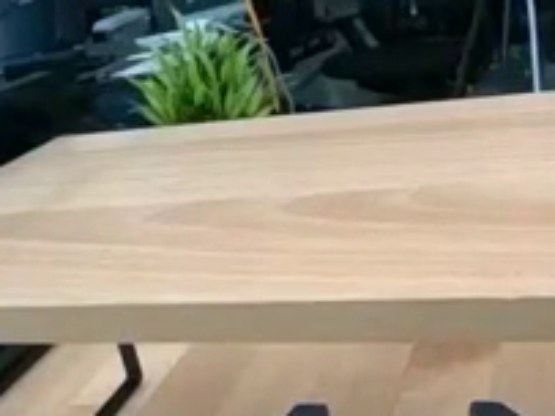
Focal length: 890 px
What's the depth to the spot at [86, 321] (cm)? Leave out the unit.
23.9
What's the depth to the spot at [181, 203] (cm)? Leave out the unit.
31.2
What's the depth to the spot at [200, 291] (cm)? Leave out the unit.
23.3
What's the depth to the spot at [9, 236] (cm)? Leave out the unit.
31.0
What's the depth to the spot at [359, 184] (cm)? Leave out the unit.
29.7
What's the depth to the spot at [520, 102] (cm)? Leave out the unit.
36.9
